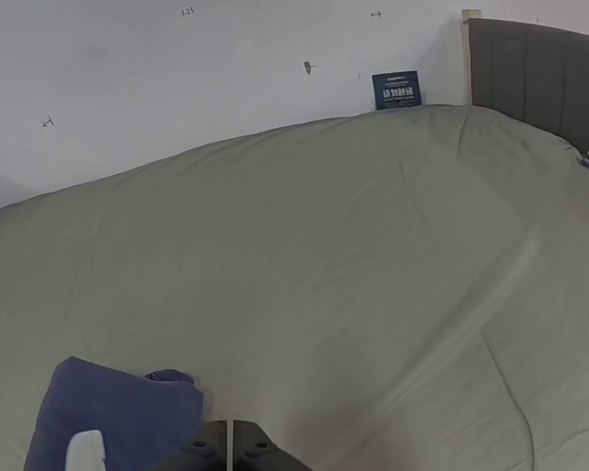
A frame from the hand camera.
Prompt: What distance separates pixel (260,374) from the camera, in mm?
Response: 362 mm

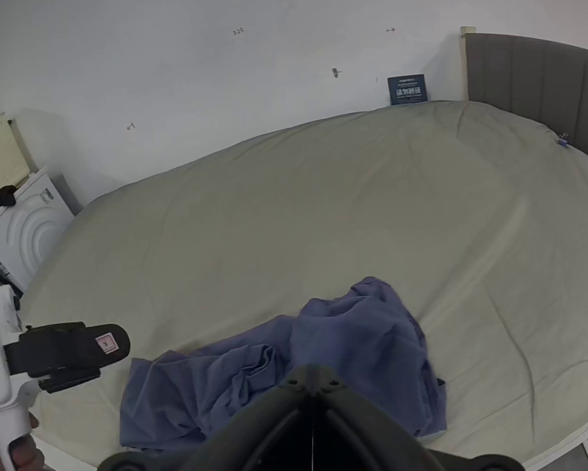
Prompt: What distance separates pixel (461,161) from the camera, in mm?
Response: 512 mm

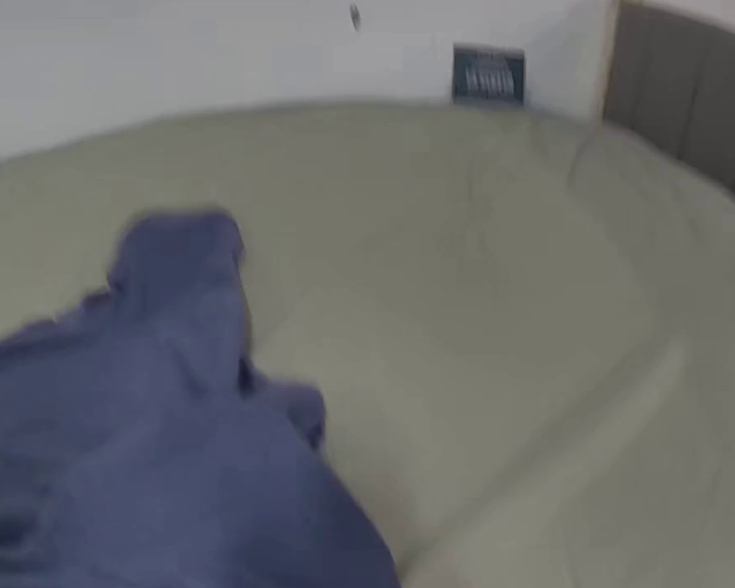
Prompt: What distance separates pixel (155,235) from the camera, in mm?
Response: 442 mm

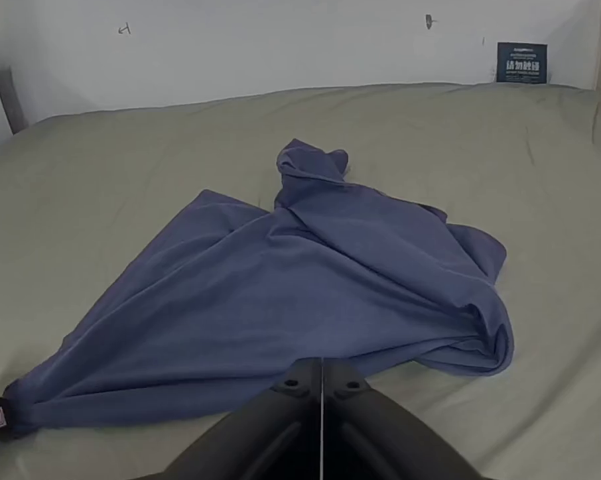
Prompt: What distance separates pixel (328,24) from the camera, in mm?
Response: 978 mm

